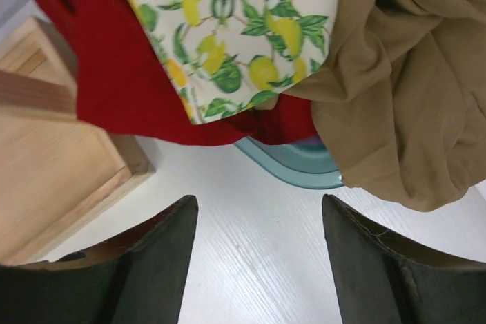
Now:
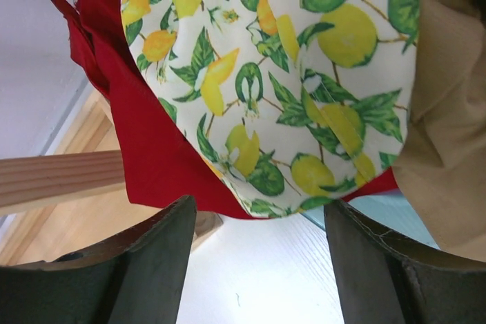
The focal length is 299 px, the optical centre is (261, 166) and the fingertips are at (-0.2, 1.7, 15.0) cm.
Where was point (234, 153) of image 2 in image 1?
[203, 56]
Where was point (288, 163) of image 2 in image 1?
[247, 63]
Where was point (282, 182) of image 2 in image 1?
[239, 79]
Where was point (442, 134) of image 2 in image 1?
[348, 67]
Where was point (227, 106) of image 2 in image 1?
[202, 20]
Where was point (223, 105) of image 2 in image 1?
[198, 18]
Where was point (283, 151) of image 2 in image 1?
[244, 54]
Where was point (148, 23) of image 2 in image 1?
out of view
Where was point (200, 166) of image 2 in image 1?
[159, 83]
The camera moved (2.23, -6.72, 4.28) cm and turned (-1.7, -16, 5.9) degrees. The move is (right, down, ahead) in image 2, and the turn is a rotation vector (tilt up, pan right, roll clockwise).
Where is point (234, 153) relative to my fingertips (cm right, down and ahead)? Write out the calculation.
Match in image 1: (203, 56)
Lens distortion: small
With the camera's turn undone = (203, 56) rotated by (1.7, 16, -5.9) degrees = (276, 50)
Parallax in y = 50 - 153 = -103 px
Pixels from centre = 50 - 166 = -116 px
Depth = (focal length * move down - pixels from centre * move ahead) / parallax = (299 * (-6.72) - (-116) * 4.28) / (-103) = (-2009.28 - (-496.48)) / (-103) = -1512.8 / (-103) = 14.7 cm
Right of the camera = (x - centre x) * depth / focal length = (234 - 261) * 14.7 / 299 = -1.3 cm
Down from the camera = (y - centre y) * depth / focal length = (153 - 166) * 14.7 / 299 = -0.6 cm
Offset = (right, down, depth) - fingertips = (-1.3, -0.6, 14.7) - (-0.2, 1.7, 15.0) = (-1.1, -2.3, -0.3) cm
Would the fingertips close on that exact spot? no
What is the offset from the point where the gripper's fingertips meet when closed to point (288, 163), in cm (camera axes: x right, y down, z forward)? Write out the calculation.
Match in image 1: (247, 63)
Lens distortion: small
With the camera's turn undone = (247, 63) rotated by (1.7, 16, -5.9) degrees = (320, 48)
Parallax in y = 48 - 163 = -115 px
Pixels from centre = 48 - 166 = -118 px
Depth = (focal length * move down - pixels from centre * move ahead) / parallax = (299 * (-6.72) - (-118) * 4.28) / (-115) = (-2009.28 - (-505.04)) / (-115) = -1504.24 / (-115) = 13.1 cm
Right of the camera = (x - centre x) * depth / focal length = (288 - 261) * 13.1 / 299 = 1.2 cm
Down from the camera = (y - centre y) * depth / focal length = (163 - 166) * 13.1 / 299 = -0.1 cm
Offset = (right, down, depth) - fingertips = (1.2, -0.1, 13.1) - (-0.2, 1.7, 15.0) = (1.4, -1.8, -1.9) cm
Would the fingertips close on that exact spot? no
